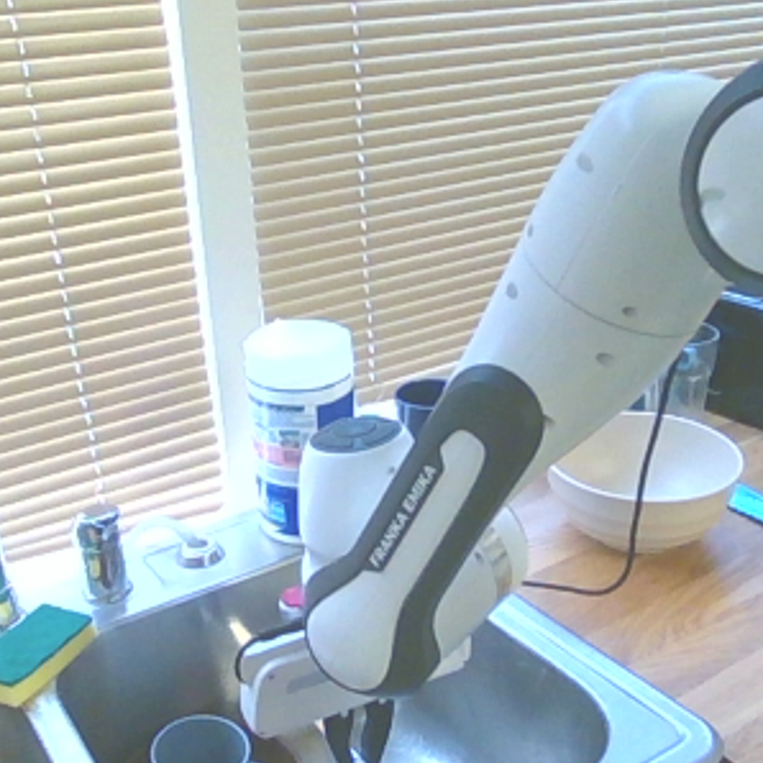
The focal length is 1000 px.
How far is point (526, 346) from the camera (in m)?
0.538
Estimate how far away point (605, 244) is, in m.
0.495
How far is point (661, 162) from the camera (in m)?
0.470
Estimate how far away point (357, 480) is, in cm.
71.0
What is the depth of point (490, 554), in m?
0.679
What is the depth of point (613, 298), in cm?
50.6
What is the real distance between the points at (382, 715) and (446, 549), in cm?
34.2
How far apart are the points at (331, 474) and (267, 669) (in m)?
0.173
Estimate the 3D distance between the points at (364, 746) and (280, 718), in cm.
11.9
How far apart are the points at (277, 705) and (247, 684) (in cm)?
3.0
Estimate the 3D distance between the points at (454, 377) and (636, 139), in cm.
15.9
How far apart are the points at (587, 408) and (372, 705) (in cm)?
41.2
